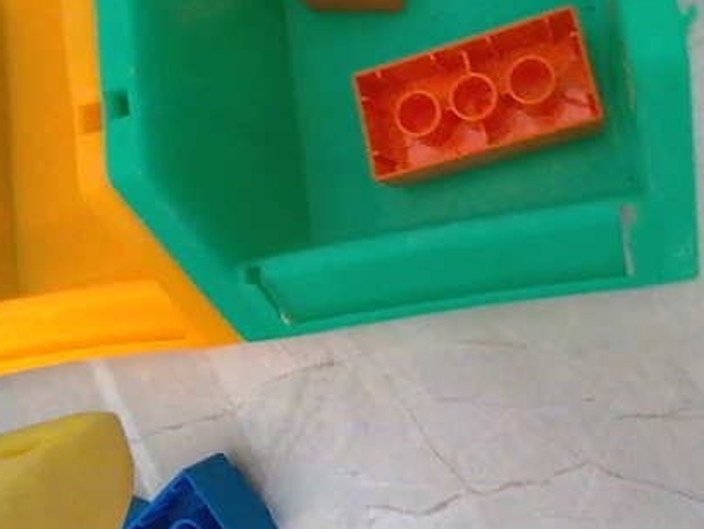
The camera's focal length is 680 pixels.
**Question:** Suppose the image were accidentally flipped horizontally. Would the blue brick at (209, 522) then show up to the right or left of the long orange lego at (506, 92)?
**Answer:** right

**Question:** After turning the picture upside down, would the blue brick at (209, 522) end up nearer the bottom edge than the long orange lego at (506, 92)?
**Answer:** no

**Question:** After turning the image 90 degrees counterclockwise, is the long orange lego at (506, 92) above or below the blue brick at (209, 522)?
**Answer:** above

